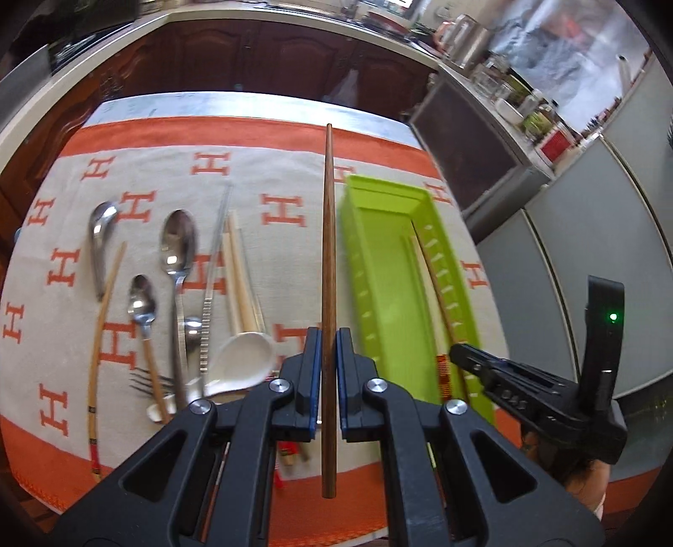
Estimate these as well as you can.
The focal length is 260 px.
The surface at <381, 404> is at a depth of 7.5 centimeters.
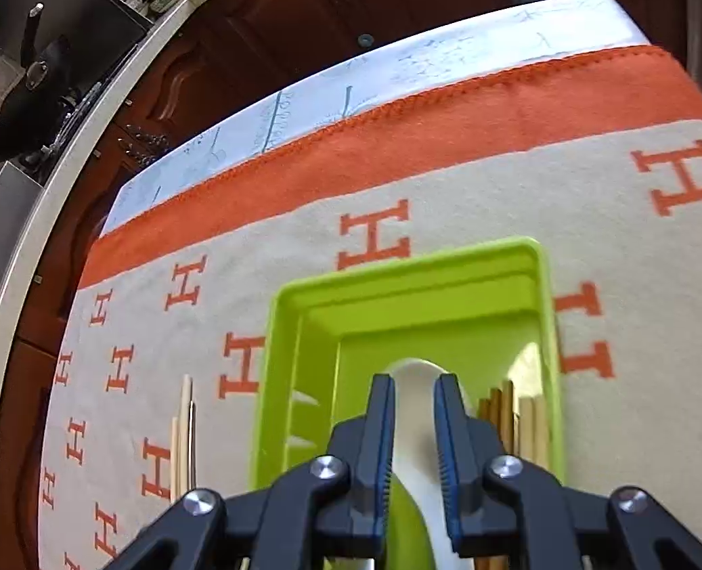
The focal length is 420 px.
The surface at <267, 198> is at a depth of 31.2 centimeters.
